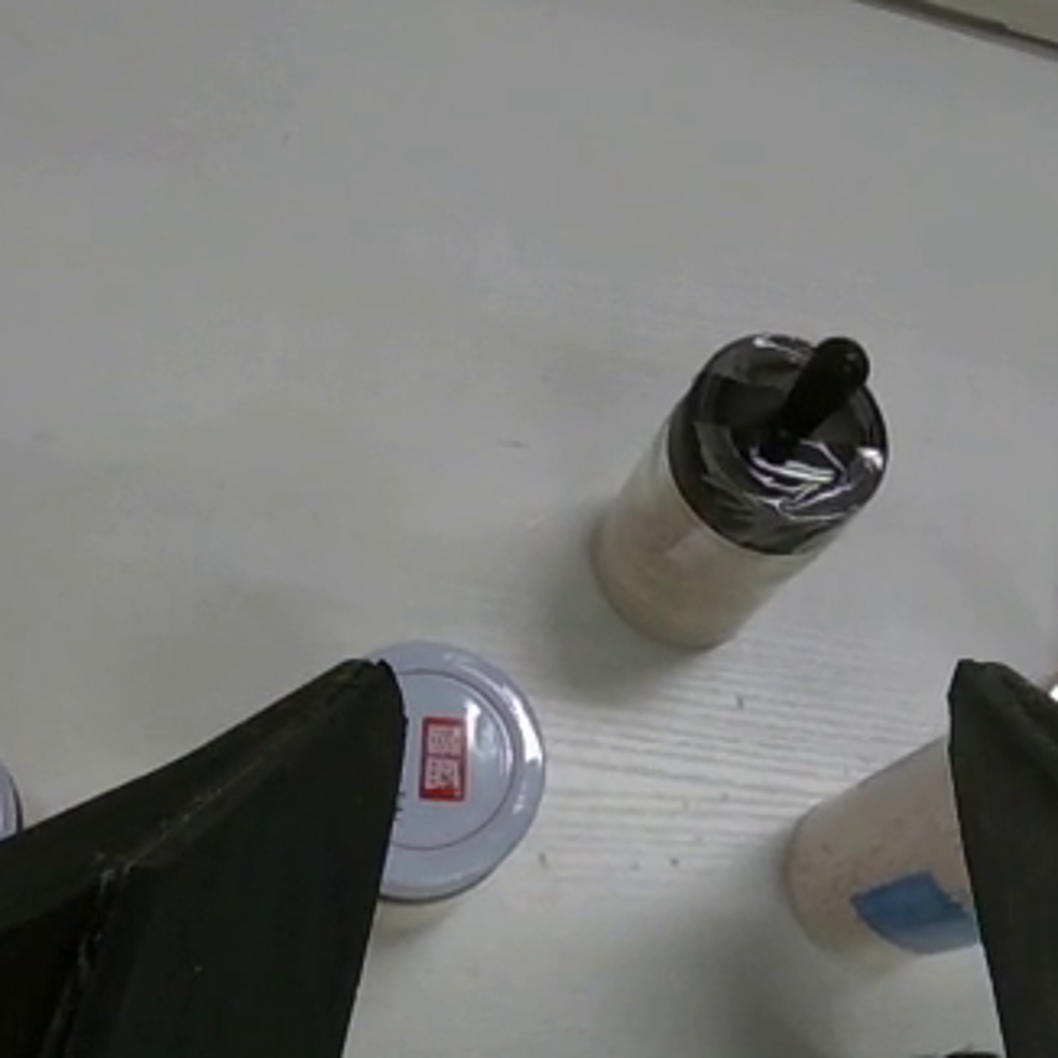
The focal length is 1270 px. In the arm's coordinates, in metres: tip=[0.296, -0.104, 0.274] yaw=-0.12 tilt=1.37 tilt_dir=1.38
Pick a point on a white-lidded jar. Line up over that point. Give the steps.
White-lidded jar: at (472, 787)
Where the gripper would land: (405, 986)
Offset right in the picture ≈ 0.001 m
Offset up in the picture ≈ 0.034 m
Picture right, in the arm's axes = (cos(yaw), sin(yaw)) = (cos(-0.12), sin(-0.12)) = (0.993, -0.120)
Picture up, in the arm's axes = (-sin(yaw), cos(yaw)) = (0.120, 0.993)
Move = offset right × picture right + offset up × picture up = 0.001 × (0.993, -0.120) + 0.034 × (0.120, 0.993) = (0.005, 0.034) m
Goal = tip + move = (0.296, -0.104) + (0.005, 0.034) = (0.301, -0.070) m
Length of the move = √(0.005² + 0.034²) = 0.034 m
Lined up already (within 0.02 m)? 0.034 ≥ 0.02, so no
